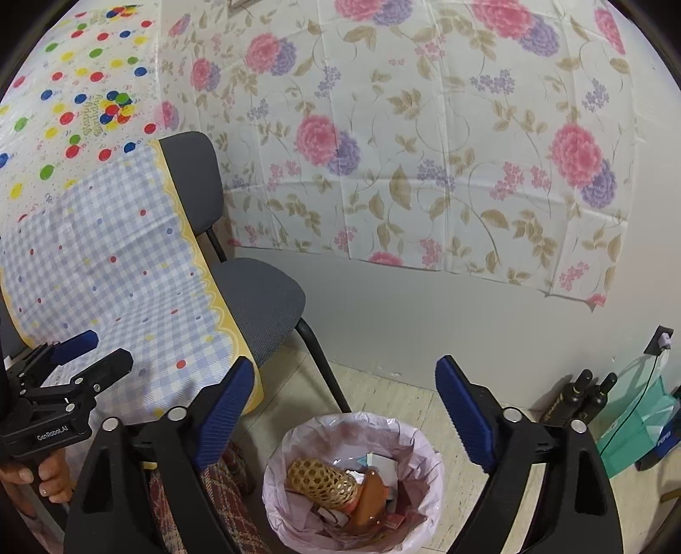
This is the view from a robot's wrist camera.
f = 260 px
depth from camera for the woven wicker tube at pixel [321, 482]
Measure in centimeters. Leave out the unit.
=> 35.9
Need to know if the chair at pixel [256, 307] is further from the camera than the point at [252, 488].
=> no
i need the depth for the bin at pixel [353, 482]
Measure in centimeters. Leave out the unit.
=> 40.8
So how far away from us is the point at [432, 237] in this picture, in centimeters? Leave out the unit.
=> 48.4
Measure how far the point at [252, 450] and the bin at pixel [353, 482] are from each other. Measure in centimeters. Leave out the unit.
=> 36.0
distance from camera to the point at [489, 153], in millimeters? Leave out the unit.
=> 346
